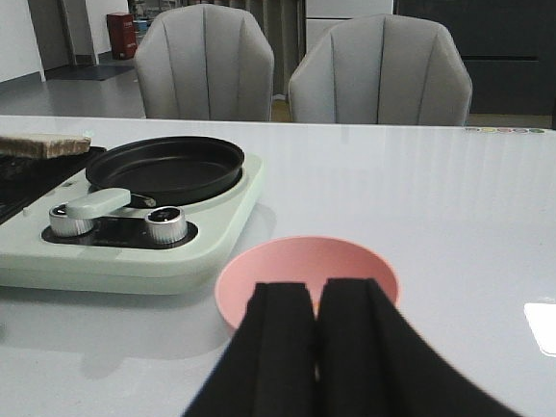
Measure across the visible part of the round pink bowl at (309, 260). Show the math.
Real span ≈ 13.0 cm
Edge pixels: (214, 291), (386, 262)
Apparent span = √((386 − 214)² + (291 − 262)²) = 174 px
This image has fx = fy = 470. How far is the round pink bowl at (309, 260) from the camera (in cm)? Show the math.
Distance from the camera = focal length × real span ÷ apparent span = 470 × 13.0 ÷ 174 = 35.1 cm
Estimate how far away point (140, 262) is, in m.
0.370
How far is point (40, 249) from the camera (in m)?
0.385
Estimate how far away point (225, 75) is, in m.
1.781
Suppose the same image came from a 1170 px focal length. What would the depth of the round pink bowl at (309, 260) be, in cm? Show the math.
Distance from the camera = focal length × real span ÷ apparent span = 1170 × 13.0 ÷ 174 = 87.4 cm
